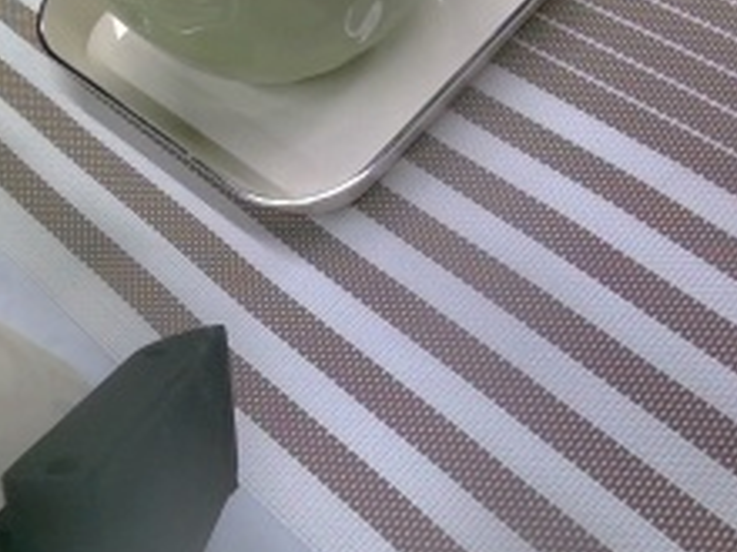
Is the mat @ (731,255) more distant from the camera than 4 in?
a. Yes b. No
a
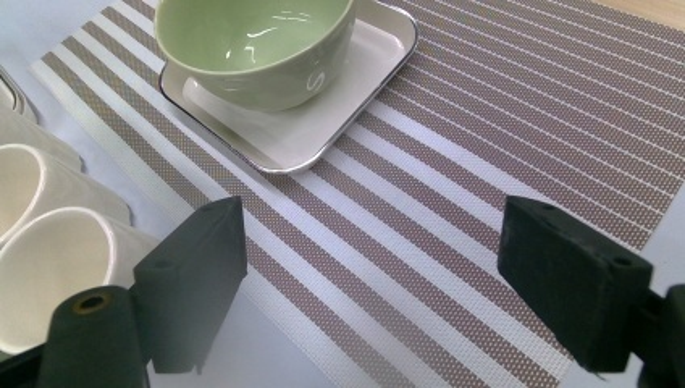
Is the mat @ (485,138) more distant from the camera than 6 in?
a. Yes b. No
a
